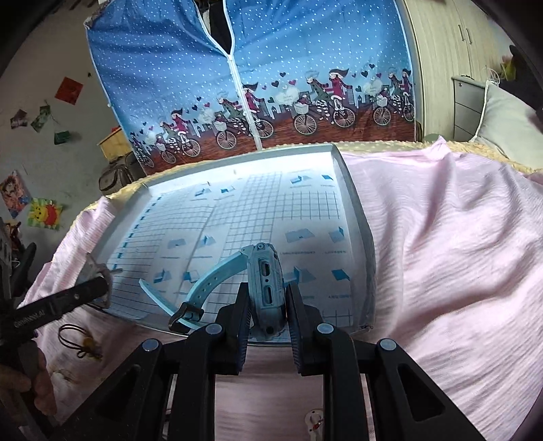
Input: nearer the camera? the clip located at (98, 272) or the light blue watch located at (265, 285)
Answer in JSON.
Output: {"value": "light blue watch"}
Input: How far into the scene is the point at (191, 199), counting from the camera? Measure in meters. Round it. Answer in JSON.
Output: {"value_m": 0.30}
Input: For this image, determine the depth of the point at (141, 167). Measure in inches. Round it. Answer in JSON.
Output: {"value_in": 44}
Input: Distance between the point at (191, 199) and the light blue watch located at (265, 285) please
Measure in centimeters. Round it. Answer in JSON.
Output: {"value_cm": 24}
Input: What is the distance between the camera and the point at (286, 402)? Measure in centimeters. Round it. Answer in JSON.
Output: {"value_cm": 10}
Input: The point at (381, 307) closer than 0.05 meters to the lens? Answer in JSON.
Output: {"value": false}
